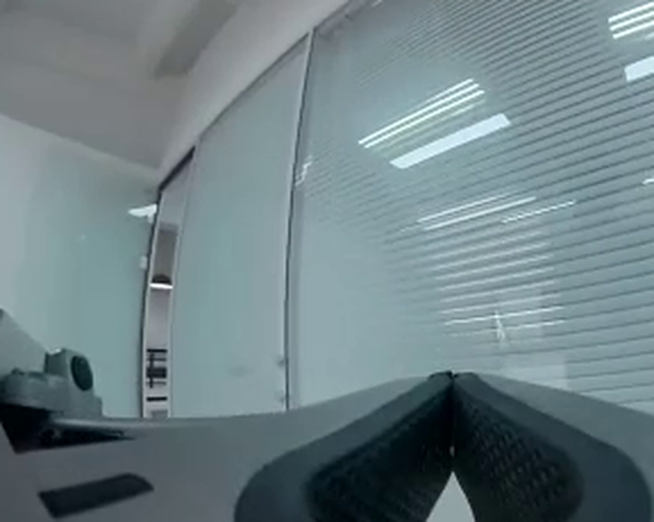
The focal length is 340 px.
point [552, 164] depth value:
0.448 meters
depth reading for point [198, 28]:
2.274 meters
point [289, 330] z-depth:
0.924 meters
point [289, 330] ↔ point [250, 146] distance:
0.752 meters
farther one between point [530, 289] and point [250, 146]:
Point [250, 146]
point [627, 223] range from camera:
0.352 meters
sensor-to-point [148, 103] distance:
2.710 meters
